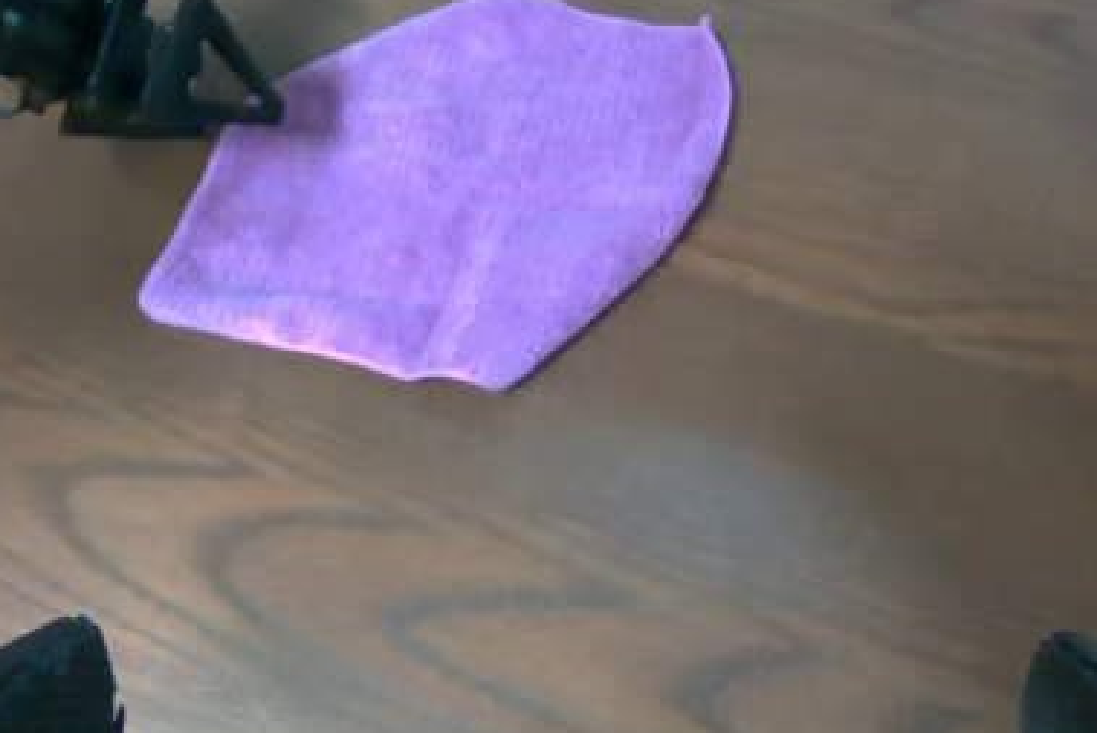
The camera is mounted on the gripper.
Query: How wide is the purple cloth located at (424, 227) from the gripper's point of view, in centimetres? No need to be exact. Use a full sentence.
Result: The purple cloth located at (424, 227) has a width of 29 cm.
